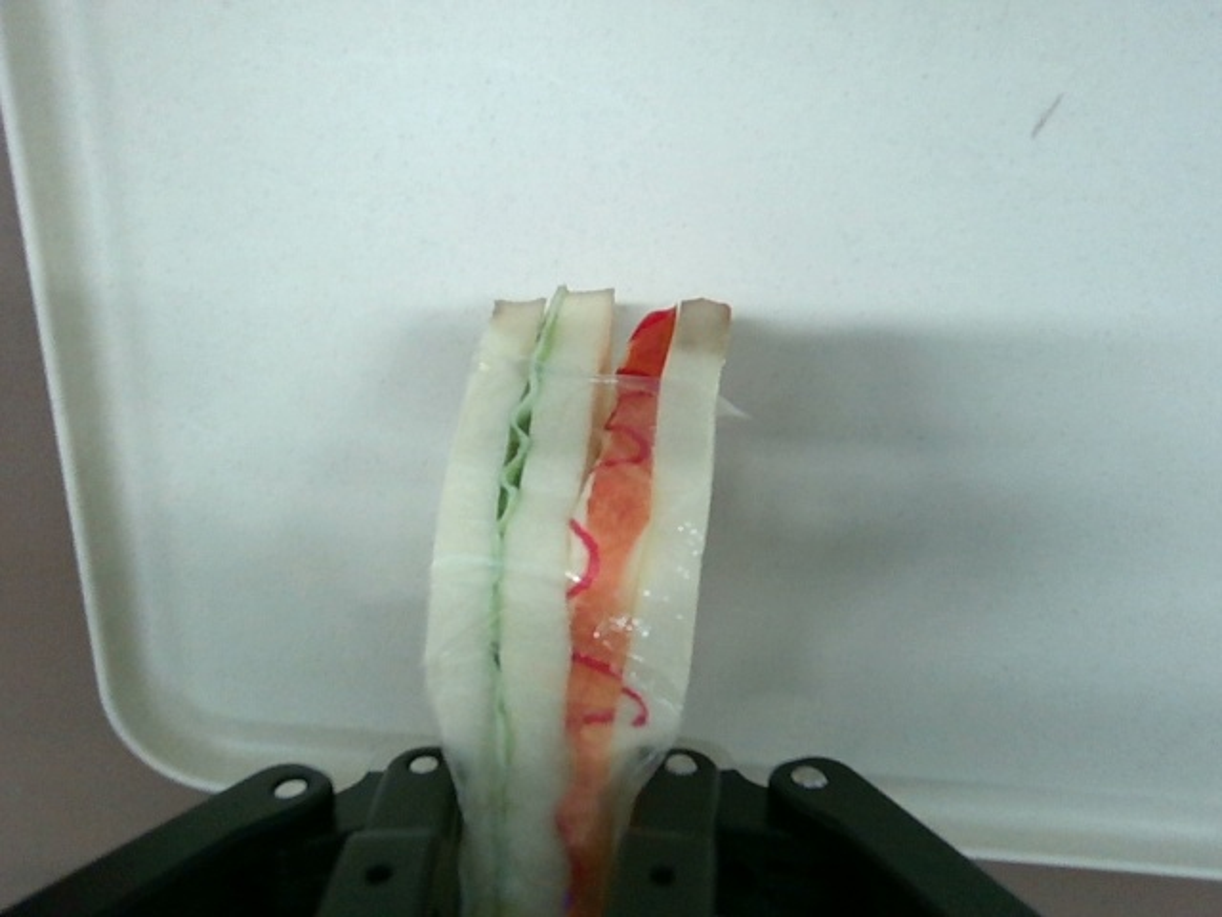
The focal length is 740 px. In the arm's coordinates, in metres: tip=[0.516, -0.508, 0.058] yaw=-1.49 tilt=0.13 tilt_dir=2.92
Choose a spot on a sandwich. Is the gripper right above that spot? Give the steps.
Sandwich: pixel (573, 591)
Where the gripper would land: (580, 597)
Gap right in the image ≈ 0.008 m
Gap up in the image ≈ 0.046 m
Image right, in the arm's axes = (cos(yaw), sin(yaw)) = (cos(-1.49), sin(-1.49)) = (0.081, -0.997)
Image up, in the arm's axes = (-sin(yaw), cos(yaw)) = (0.997, 0.081)
Move = gap right * image right + gap up * image up = 0.008 * (0.081, -0.997) + 0.046 * (0.997, 0.081) = (0.047, -0.004) m
Target = tip + move = (0.516, -0.508) + (0.047, -0.004) = (0.563, -0.512) m
Length of the move = sqrt(0.047^2 + (-0.004)^2) = 0.047 m
Lined up (within 0.02 m)? 0.047 >= 0.02, so no
